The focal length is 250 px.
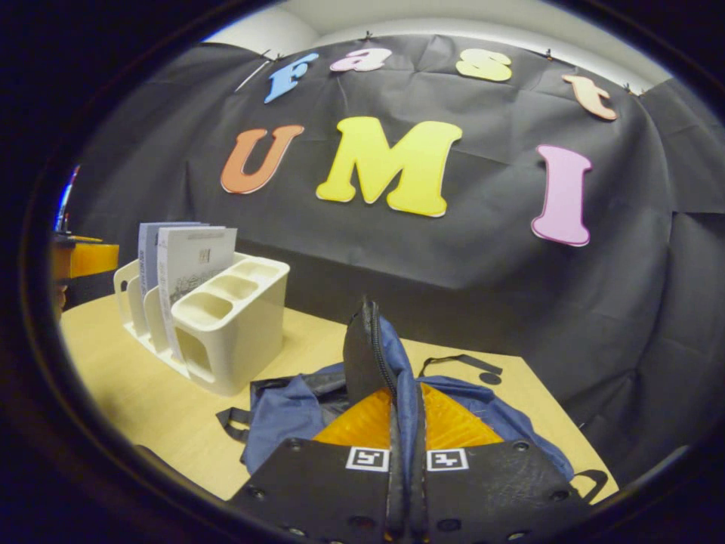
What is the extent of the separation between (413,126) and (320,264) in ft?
1.71

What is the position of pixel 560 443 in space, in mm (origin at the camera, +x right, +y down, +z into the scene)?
(303, 310, 202)

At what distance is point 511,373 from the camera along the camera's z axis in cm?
47.2

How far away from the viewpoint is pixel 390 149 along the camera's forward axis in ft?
2.03

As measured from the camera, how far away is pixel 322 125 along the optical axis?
2.238ft

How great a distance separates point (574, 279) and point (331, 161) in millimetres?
781

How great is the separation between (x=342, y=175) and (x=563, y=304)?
732 millimetres

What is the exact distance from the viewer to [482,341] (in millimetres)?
583

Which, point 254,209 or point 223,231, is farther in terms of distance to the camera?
point 254,209

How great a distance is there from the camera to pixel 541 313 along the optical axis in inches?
20.48

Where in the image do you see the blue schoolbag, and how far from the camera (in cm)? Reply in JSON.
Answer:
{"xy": [288, 412], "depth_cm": 25.7}

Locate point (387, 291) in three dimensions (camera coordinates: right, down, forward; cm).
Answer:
(6.5, 5.5, 63.6)

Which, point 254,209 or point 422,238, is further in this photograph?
point 254,209

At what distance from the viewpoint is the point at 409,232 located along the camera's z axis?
611 mm

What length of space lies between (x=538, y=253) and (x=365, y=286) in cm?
46.2

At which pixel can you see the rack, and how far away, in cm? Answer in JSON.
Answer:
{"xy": [228, 333], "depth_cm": 28.2}

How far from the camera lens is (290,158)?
714 mm

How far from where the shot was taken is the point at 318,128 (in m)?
0.69

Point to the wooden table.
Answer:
[137, 393]
